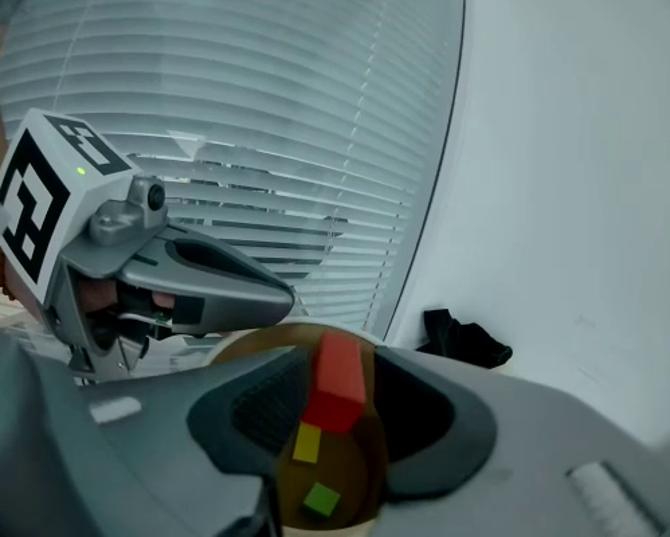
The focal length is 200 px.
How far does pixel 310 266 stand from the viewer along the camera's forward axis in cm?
31.3

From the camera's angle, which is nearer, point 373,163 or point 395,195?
point 373,163

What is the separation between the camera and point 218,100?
0.160 metres

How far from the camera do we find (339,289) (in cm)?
36.0

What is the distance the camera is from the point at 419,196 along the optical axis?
1.079 ft

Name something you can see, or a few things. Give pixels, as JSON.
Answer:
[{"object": "red block", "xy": [337, 380]}, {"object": "container", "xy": [365, 462]}, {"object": "green block", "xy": [321, 497]}, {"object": "yellow block", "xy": [305, 443]}]

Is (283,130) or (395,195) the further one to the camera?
(395,195)

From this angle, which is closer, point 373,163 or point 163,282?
point 163,282

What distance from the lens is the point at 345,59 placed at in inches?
7.28

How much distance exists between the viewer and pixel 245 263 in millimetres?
129

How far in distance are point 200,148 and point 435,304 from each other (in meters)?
0.510

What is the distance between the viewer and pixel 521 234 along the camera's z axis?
0.392 meters

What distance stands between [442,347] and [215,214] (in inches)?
18.98

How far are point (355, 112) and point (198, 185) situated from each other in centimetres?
22.4

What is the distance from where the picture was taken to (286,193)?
24.6 cm

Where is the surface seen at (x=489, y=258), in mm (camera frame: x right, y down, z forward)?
(420, -18, 471)

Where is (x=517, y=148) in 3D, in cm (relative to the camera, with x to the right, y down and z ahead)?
(48.8, -30.6, 36.4)

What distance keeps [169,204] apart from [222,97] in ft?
0.446
